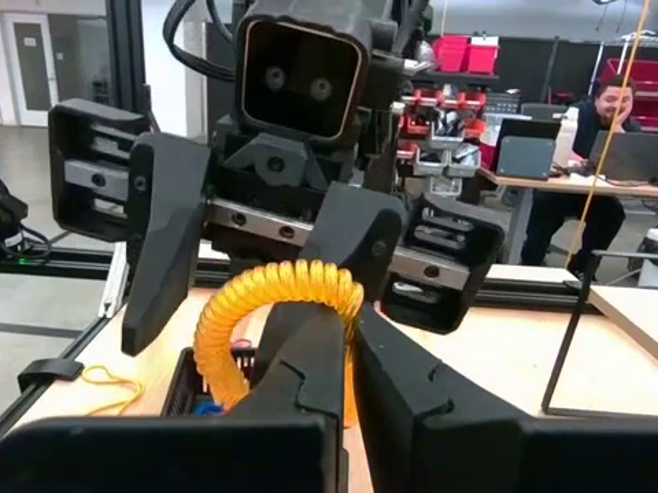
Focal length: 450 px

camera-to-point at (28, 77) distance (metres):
4.377
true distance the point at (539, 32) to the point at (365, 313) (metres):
4.812
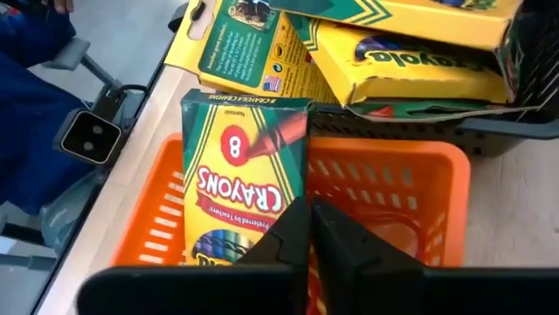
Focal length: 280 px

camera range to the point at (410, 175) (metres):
0.117
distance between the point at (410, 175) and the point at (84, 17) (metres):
4.103
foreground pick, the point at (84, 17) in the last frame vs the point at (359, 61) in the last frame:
point at (359, 61) in the last frame
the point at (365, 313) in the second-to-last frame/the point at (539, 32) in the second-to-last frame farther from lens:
point at (539, 32) in the second-to-last frame
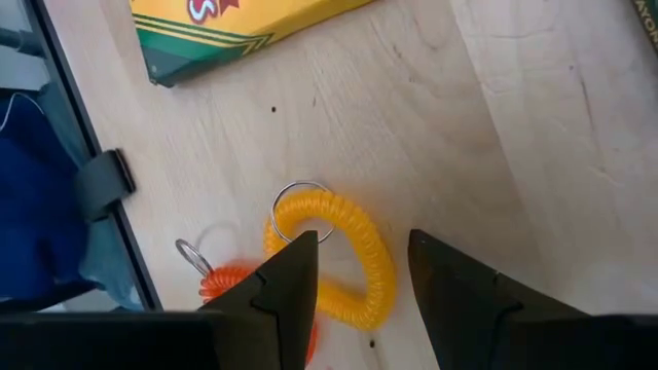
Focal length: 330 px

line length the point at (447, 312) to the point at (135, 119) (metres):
0.162
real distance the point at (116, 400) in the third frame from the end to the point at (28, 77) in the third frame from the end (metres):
5.258
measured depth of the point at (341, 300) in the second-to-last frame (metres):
0.069
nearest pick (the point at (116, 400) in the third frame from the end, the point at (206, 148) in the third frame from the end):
point at (206, 148) in the third frame from the end
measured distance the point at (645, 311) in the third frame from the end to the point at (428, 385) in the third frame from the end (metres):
0.403
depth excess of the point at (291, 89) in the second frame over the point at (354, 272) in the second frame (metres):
0.093
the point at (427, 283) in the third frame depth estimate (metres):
0.089
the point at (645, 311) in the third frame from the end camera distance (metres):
0.383
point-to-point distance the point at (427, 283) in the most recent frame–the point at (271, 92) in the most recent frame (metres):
0.084
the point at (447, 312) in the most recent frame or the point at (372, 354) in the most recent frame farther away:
point at (372, 354) in the most recent frame
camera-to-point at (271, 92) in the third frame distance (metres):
0.122
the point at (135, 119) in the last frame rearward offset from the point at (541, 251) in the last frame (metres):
0.071
